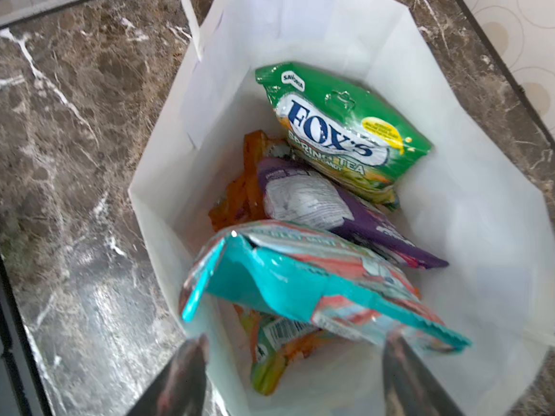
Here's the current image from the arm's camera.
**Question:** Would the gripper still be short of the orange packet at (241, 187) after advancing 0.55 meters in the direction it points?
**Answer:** no

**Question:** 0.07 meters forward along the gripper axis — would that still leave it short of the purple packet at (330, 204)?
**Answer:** yes

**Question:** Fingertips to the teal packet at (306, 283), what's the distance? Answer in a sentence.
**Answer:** Right now, the teal packet at (306, 283) is 0.033 meters from the gripper tips.

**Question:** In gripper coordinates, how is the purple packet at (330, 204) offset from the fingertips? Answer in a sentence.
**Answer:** The hand-frame displacement from the fingertips to the purple packet at (330, 204) is 0.029 meters to the right, 0.037 meters down and 0.132 meters forward.

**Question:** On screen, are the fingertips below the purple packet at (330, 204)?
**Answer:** Yes.

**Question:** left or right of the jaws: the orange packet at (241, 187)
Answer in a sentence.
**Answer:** With respect to the fingers, the orange packet at (241, 187) is located on the left.

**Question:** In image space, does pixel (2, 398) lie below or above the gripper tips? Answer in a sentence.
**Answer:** In the photo, pixel (2, 398) is below the gripper tips.

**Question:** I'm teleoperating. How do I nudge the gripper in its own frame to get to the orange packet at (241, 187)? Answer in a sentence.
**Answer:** Using the gripper's own axes, the move from the fingertips to the orange packet at (241, 187) is 0.051 meters to the left, 0.084 meters down and 0.239 meters forward.

